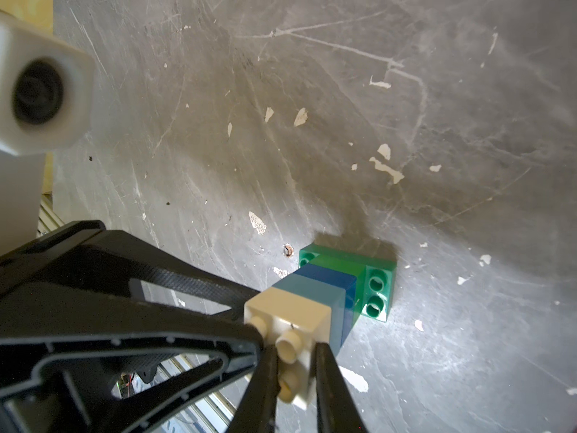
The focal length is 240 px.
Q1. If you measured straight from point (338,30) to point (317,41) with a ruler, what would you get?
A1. 13 millimetres

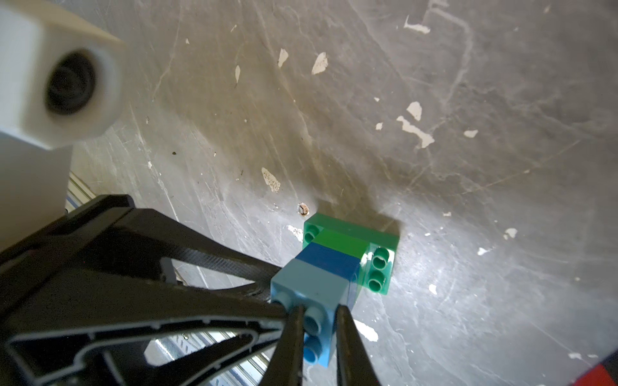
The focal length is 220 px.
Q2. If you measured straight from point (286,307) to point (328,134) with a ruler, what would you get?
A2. 93 millimetres

